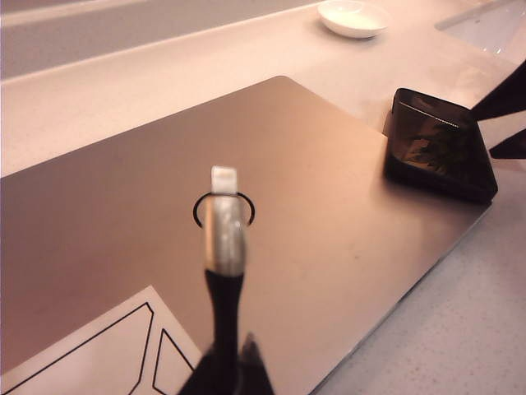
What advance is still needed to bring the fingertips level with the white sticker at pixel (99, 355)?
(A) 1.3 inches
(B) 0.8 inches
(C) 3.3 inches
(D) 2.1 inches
D
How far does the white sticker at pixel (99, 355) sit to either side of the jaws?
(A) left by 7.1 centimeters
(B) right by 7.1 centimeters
A
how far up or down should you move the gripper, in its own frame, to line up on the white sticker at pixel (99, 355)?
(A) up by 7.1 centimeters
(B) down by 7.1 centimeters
B
